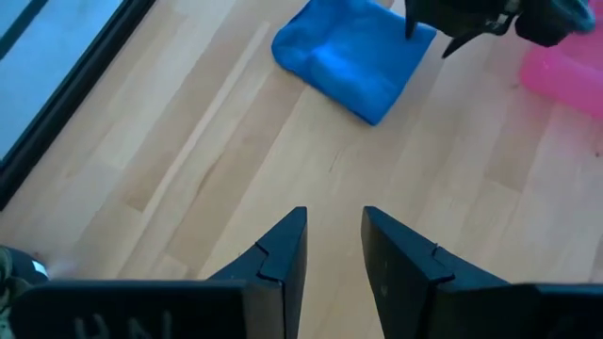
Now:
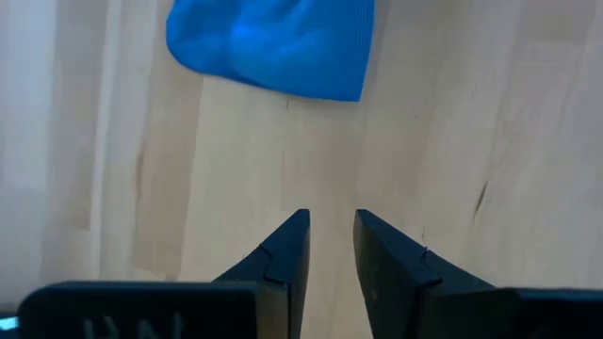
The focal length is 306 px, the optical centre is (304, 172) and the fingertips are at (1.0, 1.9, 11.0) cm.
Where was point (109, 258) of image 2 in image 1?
[146, 242]
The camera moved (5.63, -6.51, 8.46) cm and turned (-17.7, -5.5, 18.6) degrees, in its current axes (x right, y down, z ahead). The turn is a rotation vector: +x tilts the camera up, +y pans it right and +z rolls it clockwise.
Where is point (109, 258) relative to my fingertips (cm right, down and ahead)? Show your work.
Match in image 1: (146, 242)
Lens distortion: small
Without the rotation = (146, 242) rotated by (17.7, 5.5, -18.6) degrees = (200, 185)
Parallax in x = 200 − 109 = 91 px
Pixels from centre = 200 − 304 = -104 px
Depth = (focal length × move right − pixels from centre × move ahead) ÷ parallax = (306 × 5.63 − (-104) × 8.46) ÷ 91 = (1722.78 − (-879.84)) ÷ 91 = 2602.62 ÷ 91 = 28.6 cm
Right of the camera ≈ -18.4 cm
Down from the camera ≈ 8.1 cm
From the fingertips = (right, down, depth) − fingertips = (-18.4, 8.1, 28.6) − (1.0, 1.9, 11.0) = (-19.4, 6.2, 17.6) cm
Between the fingers? no
